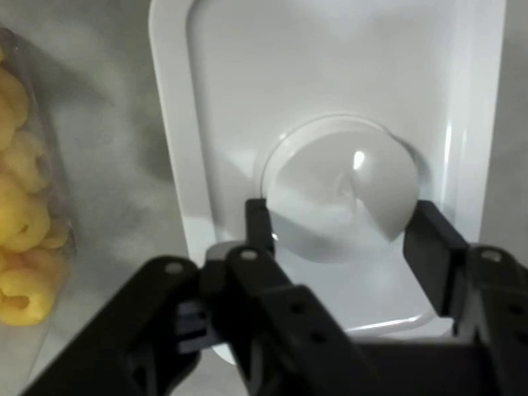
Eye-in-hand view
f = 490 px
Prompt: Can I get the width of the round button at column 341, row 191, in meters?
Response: It measures about 0.05 m.

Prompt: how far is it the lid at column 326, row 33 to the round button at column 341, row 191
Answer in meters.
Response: Looks like 0.05 m.

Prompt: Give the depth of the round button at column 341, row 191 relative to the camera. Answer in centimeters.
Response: Roughly 16 cm from the viewpoint.

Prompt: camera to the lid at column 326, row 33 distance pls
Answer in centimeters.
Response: 15 cm or so.

